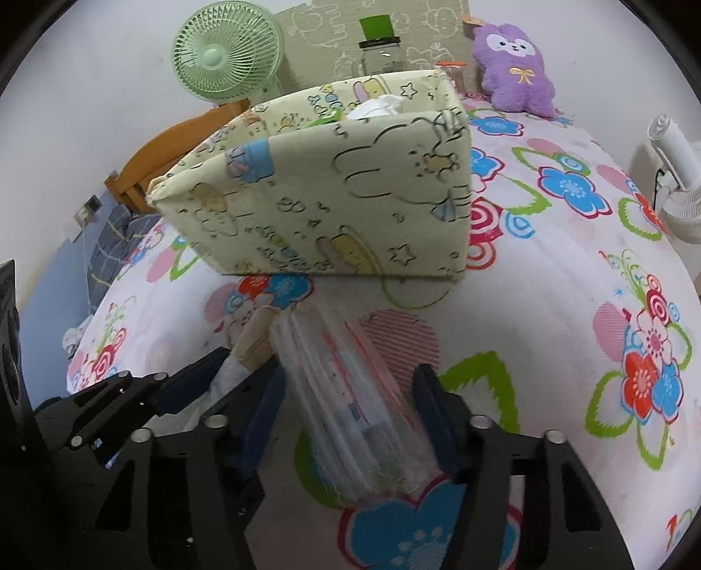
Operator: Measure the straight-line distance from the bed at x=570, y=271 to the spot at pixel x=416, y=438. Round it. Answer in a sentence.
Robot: It's about 6 inches.
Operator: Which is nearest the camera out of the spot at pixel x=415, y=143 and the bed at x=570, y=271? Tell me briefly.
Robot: Looks like the spot at pixel x=415, y=143.
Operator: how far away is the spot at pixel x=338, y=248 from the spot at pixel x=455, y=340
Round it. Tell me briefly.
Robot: Looks like 3 inches.
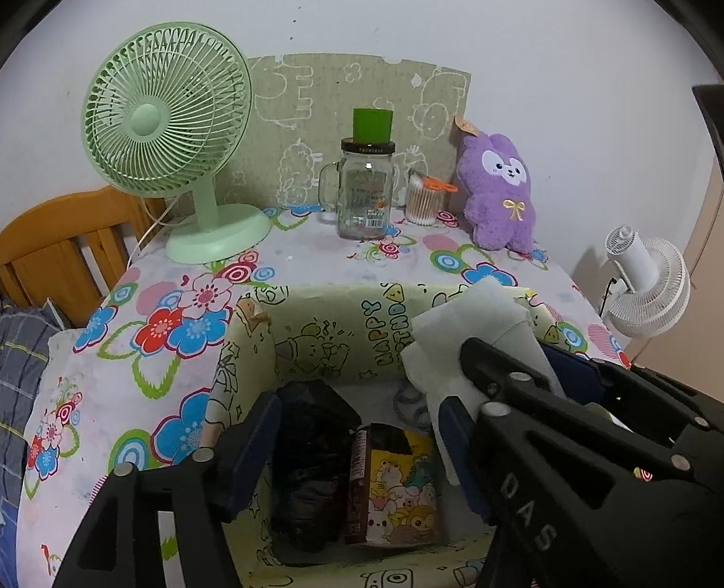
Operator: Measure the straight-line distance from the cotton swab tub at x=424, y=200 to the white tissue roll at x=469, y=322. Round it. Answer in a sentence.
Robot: It's about 15 inches.
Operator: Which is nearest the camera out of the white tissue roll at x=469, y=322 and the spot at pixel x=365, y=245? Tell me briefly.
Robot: Looks like the white tissue roll at x=469, y=322.
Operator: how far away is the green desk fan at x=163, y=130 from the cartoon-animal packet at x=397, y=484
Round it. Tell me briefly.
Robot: Looks like 14 inches.
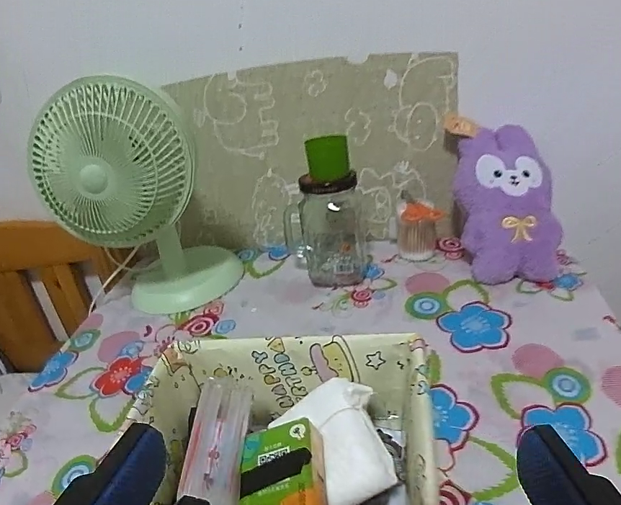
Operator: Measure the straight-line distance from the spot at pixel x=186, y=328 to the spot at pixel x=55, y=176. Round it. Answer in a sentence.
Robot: It's about 10 inches.
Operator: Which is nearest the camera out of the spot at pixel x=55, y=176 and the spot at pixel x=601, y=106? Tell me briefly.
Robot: Looks like the spot at pixel x=55, y=176.
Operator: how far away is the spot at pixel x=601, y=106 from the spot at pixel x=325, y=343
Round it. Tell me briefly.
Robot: Looks like 22 inches.
